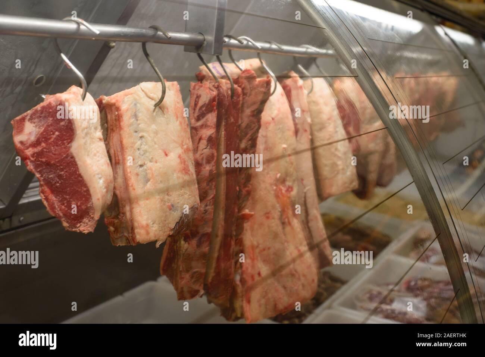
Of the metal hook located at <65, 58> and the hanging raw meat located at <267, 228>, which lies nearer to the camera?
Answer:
The closer one is the metal hook.
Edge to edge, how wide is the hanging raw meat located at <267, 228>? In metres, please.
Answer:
0.21 m, roughly.
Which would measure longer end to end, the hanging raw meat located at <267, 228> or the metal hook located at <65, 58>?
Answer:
Going with the hanging raw meat.
